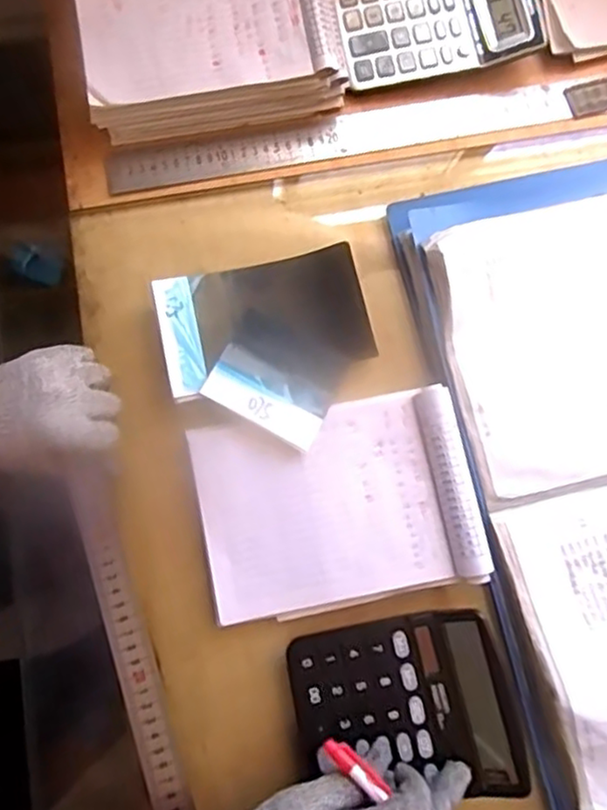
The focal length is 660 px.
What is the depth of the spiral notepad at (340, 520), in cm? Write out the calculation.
Opposite edges: (200, 526), (471, 479)
Real span ~ 20.2 cm
Apparent span = sqrt((471 - 200)**2 + (526 - 479)**2) = 275 px
Depth = focal length * real span / apparent span = 660 * 20.2 / 275 = 48.5 cm
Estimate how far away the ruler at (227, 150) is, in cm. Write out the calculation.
Opposite edges: (107, 177), (339, 136)
Real span ~ 20.6 cm
Apparent span = sqrt((339 - 107)**2 + (177 - 136)**2) = 236 px
Depth = focal length * real span / apparent span = 660 * 20.6 / 236 = 57.6 cm
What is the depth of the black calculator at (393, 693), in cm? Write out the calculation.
Opposite edges: (293, 705), (513, 705)
Real span ~ 15.0 cm
Apparent span = 513 - 293 = 220 px
Depth = focal length * real span / apparent span = 660 * 15.0 / 220 = 45.0 cm
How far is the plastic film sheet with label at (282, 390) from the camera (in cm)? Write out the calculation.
Opposite edges: (223, 348), (329, 408)
Real span ~ 9.5 cm
Apparent span = sqrt((329 - 223)**2 + (408 - 348)**2) = 122 px
Depth = focal length * real span / apparent span = 660 * 9.5 / 122 = 51.4 cm
